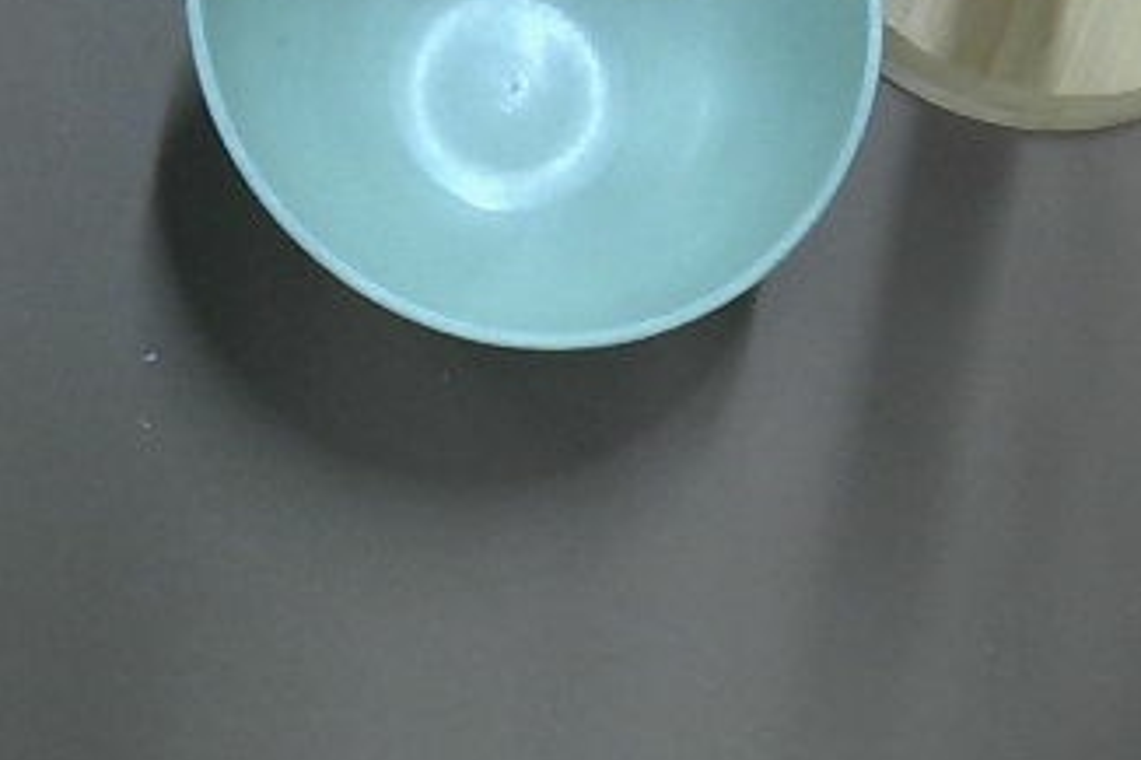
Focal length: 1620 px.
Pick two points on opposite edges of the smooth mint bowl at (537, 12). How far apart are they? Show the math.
True span ≈ 13.4 cm
Opposite edges: (190, 35), (880, 35)
Apparent span = 880 - 190 = 690 px
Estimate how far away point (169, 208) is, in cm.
35.3
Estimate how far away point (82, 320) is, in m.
0.35
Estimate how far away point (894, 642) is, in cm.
37.3
